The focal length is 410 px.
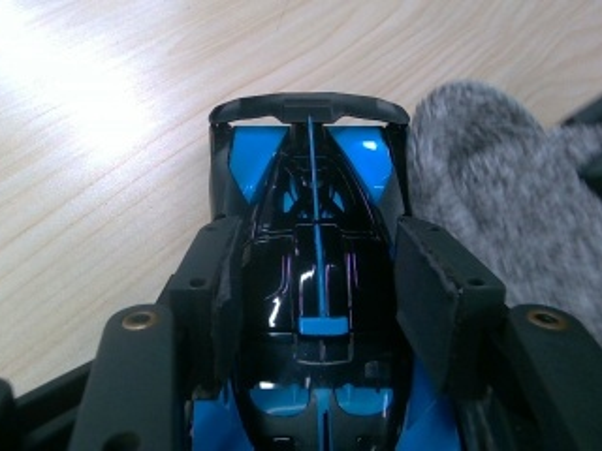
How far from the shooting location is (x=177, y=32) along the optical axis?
0.752 feet

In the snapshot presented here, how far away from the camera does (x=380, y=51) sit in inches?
8.91

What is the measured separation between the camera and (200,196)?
16.0 cm

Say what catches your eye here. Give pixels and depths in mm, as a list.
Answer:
- cloth [522,207]: 119 mm
- toy car [309,282]: 90 mm

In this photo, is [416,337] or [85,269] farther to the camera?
[85,269]

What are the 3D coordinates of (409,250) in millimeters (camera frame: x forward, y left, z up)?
(87, -23, -5)

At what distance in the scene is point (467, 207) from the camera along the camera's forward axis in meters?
0.108

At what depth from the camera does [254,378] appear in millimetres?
84

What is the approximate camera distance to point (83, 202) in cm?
15.5

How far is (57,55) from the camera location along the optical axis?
0.694 ft

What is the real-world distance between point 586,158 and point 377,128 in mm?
61

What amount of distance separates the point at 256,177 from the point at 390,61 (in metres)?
0.139

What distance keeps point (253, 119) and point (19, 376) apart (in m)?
0.108

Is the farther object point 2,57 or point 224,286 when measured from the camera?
point 2,57

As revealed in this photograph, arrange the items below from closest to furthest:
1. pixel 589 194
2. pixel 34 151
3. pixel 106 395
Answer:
pixel 106 395
pixel 589 194
pixel 34 151

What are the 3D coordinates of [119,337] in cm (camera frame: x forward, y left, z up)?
(6.2, 2.8, -1.7)

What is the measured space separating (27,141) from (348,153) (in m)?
0.144

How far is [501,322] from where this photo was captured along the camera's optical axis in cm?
6.8
